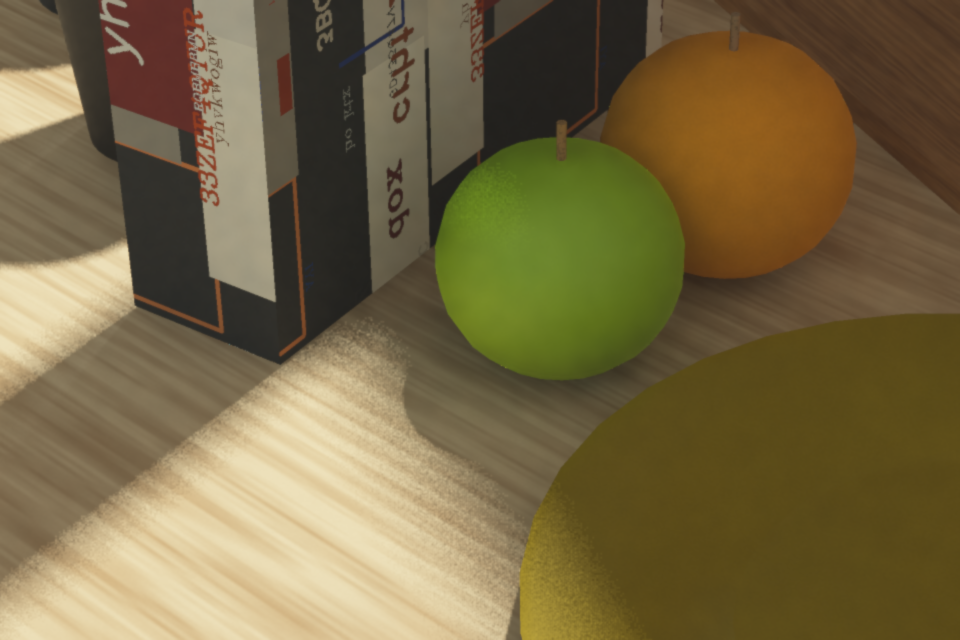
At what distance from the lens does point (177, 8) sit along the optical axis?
0.53m

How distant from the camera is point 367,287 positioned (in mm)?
593

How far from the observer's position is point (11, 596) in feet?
1.63

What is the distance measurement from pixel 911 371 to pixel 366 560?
0.15 m

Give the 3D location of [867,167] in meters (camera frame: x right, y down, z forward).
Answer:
(0.115, -0.045, 0.651)

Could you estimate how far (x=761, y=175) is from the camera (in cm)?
56.1

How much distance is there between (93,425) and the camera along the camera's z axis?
54.9cm

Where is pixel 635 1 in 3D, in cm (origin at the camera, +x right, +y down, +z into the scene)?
(4.8, -9.8, 67.2)

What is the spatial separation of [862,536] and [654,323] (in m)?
0.08

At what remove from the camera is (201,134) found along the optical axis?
1.780 ft

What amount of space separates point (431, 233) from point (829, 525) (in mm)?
158

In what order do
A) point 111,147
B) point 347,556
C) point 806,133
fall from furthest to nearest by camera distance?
point 111,147 → point 806,133 → point 347,556

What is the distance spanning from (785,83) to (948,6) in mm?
174

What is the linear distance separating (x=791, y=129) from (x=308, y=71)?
0.412 feet

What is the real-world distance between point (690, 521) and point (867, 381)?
0.07 meters

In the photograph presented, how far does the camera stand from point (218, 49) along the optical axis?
524 mm

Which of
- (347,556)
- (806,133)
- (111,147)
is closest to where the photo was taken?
(347,556)

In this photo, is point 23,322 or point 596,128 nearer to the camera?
point 23,322

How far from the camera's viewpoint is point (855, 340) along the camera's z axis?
1.812ft

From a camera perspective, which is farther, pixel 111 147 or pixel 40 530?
pixel 111 147

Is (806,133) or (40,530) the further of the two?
(806,133)

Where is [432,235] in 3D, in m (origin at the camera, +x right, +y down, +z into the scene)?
(-0.013, -0.024, 0.613)

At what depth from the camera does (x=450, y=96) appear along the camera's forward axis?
598 mm
